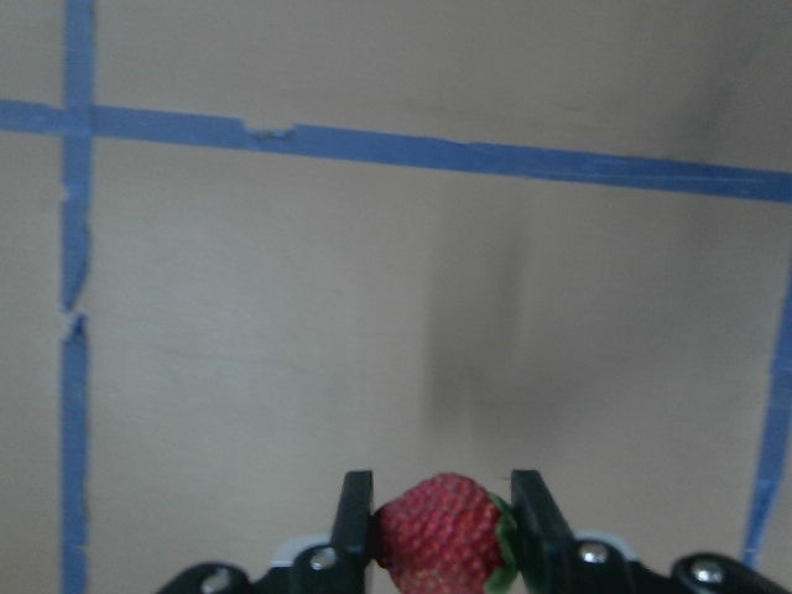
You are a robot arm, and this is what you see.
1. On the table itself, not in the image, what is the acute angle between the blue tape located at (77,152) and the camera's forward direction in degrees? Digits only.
0
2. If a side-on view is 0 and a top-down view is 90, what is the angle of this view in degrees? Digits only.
83
